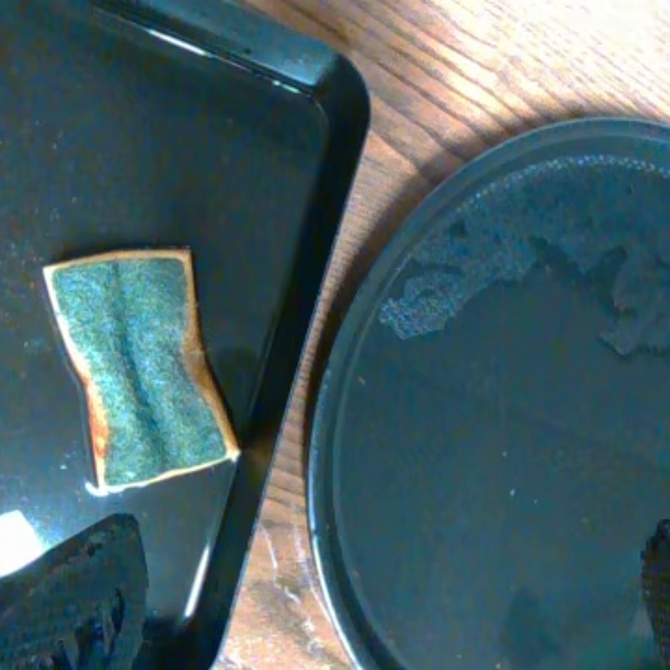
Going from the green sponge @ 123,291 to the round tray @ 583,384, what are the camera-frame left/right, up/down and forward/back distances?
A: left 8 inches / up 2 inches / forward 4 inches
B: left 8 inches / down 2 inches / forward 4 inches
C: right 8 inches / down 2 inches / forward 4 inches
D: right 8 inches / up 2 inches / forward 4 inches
C: right 8 inches / down 2 inches / forward 4 inches
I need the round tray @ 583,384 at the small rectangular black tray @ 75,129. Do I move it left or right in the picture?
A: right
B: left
B: left
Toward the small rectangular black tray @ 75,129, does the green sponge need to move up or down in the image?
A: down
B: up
B: up
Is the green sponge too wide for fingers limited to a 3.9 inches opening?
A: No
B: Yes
A: No
